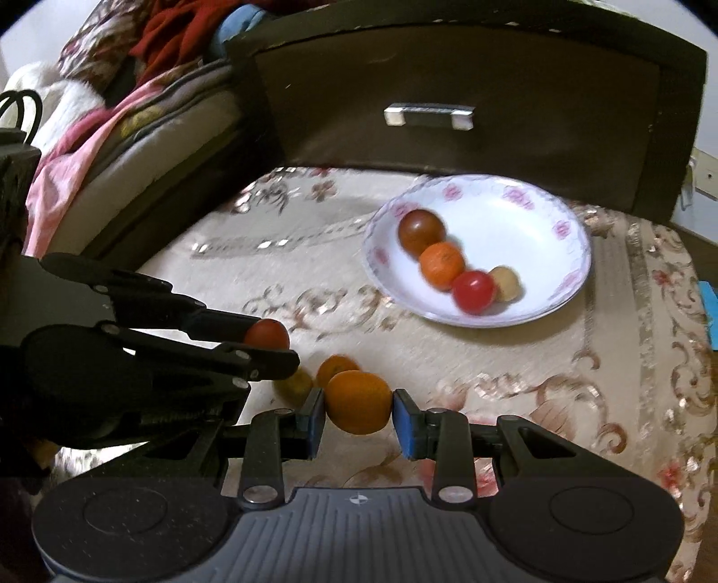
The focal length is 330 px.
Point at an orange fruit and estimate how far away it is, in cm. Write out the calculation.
Location: (357, 399)
Edges: (350, 433), (364, 372)
Apparent size = √((364 - 350)² + (433 - 372)²) = 63 px
True size ≈ 2.6 cm
Distance = focal length · true size / apparent size = 330 · 2.6 / 63 = 13.6 cm
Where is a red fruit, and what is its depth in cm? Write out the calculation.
Location: (475, 288)
Edges: (461, 274), (487, 307)
Apparent size = √((487 - 461)² + (307 - 274)²) = 42 px
True size ≈ 2.7 cm
Distance = focal length · true size / apparent size = 330 · 2.7 / 42 = 21.2 cm
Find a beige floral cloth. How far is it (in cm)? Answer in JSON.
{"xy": [614, 373], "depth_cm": 17.2}
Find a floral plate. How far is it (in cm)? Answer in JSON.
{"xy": [502, 221], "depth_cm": 27.2}
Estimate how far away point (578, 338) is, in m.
0.20
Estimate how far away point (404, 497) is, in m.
0.06
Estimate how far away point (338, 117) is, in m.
0.34
